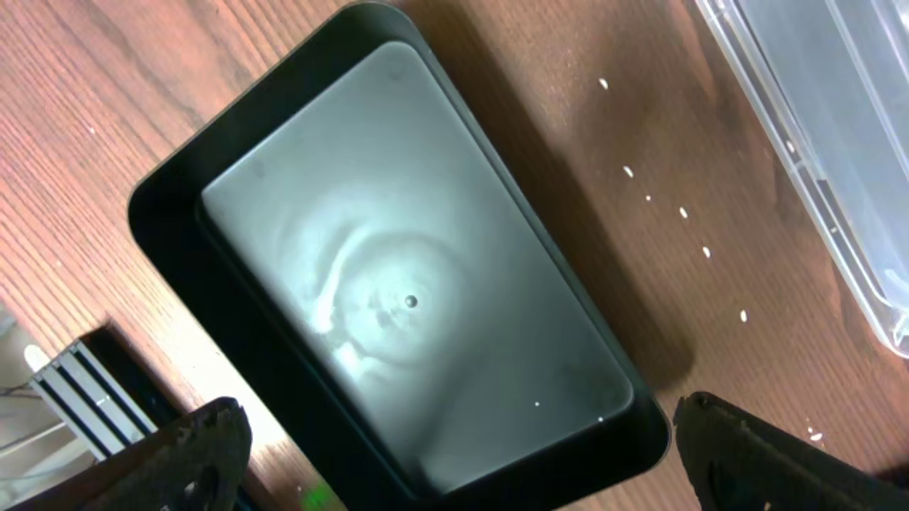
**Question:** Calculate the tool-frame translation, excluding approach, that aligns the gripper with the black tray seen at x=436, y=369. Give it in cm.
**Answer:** Left: 1 cm; down: 12 cm.

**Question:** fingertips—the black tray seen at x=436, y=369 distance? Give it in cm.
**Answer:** About 19 cm.

